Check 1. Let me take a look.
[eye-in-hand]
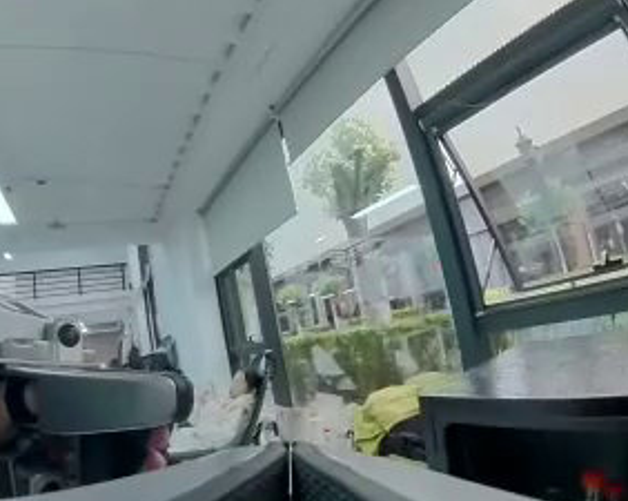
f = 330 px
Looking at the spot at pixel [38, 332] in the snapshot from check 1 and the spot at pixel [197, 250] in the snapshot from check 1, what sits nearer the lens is the spot at pixel [38, 332] in the snapshot from check 1.
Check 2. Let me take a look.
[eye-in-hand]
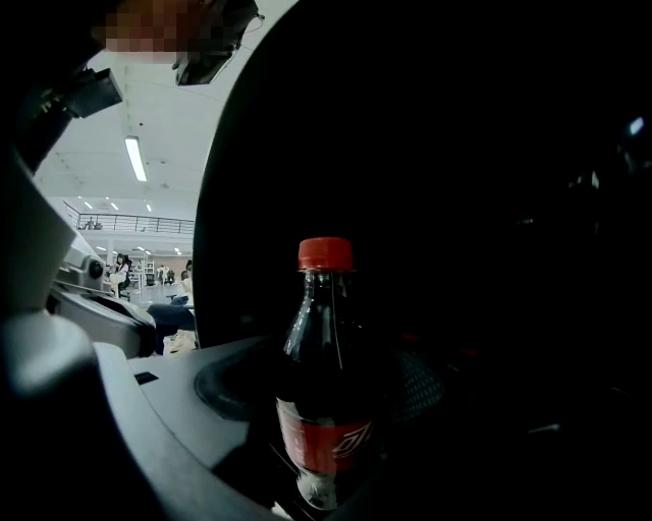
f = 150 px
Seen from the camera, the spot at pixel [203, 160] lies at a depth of seventy-six inches.
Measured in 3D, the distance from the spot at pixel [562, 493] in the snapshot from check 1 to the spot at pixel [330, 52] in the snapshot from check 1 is seventy-eight inches.
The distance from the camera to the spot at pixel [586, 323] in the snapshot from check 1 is thirty-five inches.
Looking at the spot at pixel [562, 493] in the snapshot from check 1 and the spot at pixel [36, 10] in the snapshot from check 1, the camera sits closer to the spot at pixel [562, 493] in the snapshot from check 1.
